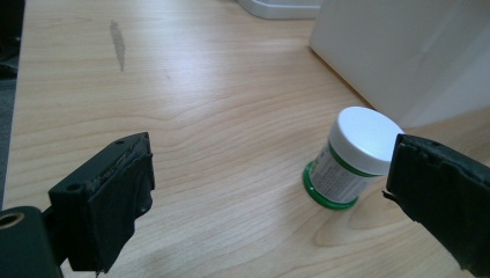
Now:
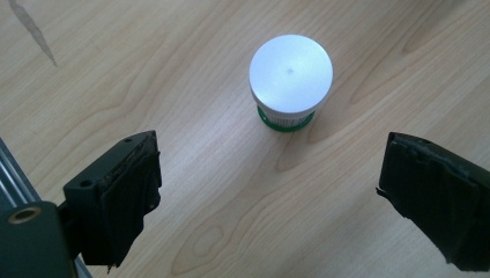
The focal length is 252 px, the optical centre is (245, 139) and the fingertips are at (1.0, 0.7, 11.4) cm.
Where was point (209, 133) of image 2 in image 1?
[249, 179]
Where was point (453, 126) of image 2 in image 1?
out of view
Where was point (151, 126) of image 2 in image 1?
[190, 150]
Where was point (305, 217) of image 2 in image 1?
out of view
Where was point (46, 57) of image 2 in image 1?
[117, 62]
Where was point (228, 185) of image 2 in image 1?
[255, 240]
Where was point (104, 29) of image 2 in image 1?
[181, 69]
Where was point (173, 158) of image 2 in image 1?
[202, 186]
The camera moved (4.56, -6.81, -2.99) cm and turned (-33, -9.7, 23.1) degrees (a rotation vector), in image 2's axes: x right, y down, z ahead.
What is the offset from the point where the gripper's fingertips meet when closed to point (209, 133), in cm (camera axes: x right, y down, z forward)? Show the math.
Same point in image 1: (249, 179)
Lens distortion: small
With the camera's turn undone = (249, 179) rotated by (33, 9.7, -23.1) degrees = (280, 15)
Shift in y = 15 − 133 = -118 px
Pixels from centre = 15 − 139 = -124 px
Depth = (focal length × move down − pixels from centre × move ahead) / shift = (252 × (-6.81) − (-124) × (-2.99)) / (-118) = (-1716.12 − 370.76) / (-118) = -2086.88 / (-118) = 17.7 cm
Right of the camera = (x − centre x) × depth / focal length = (209 − 245) × 17.7 / 252 = -2.5 cm
Down from the camera = (y − centre y) × depth / focal length = (133 − 139) × 17.7 / 252 = -0.4 cm
Offset = (right, down, depth) − fingertips = (-2.5, -0.4, 17.7) − (1.0, 0.7, 11.4) = (-3.5, -1.1, 6.3) cm
If I closed now, would that point be between the fingertips? no
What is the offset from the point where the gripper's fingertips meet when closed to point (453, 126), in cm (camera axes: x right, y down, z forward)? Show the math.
Same point in image 1: out of view, so can't triangulate
Depth by eye ≈ 15.7 cm
Right of the camera ≈ 13.2 cm
Down from the camera ≈ -0.8 cm
Offset = (right, down, depth) − fingertips = (13.2, -0.8, 15.7) − (1.0, 0.7, 11.4) = (12.2, -1.5, 4.3) cm
If I closed now, would that point be between the fingertips? no
